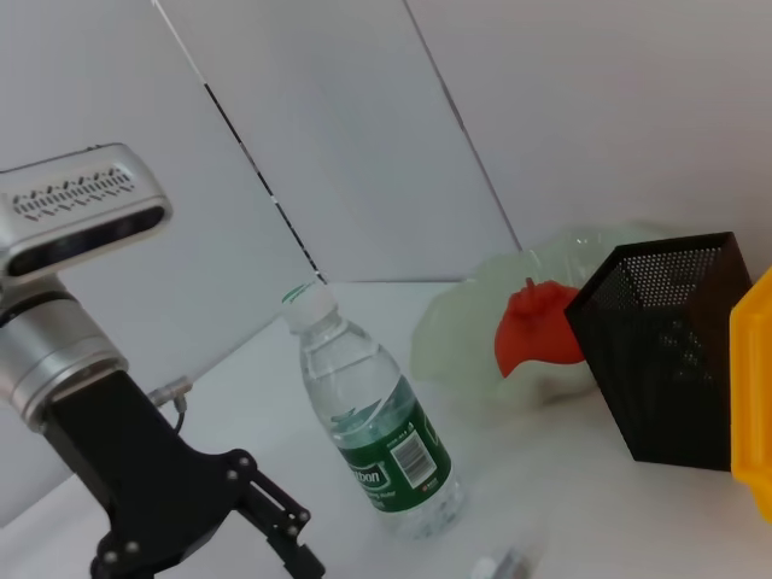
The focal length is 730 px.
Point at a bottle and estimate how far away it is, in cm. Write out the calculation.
Pixel: (366, 404)
Opposite edges: (293, 289), (444, 528)
Size in the image = √((444 − 293)² + (528 − 289)²) = 283 px
Physical size ≈ 18.2 cm
Depth = focal length × physical size ÷ size in the image = 730 × 18.2 ÷ 283 = 46.9 cm
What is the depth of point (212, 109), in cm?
95.9
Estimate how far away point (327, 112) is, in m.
0.808
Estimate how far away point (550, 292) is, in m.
0.537
